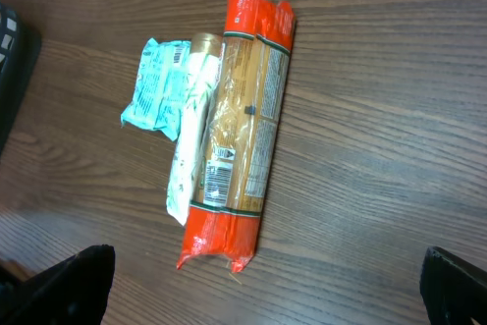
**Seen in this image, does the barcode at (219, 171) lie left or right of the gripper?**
left

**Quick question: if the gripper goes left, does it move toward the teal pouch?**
yes

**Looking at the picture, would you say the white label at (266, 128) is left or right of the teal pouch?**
right

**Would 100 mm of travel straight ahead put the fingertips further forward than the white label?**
no

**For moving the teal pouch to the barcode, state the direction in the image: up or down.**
down

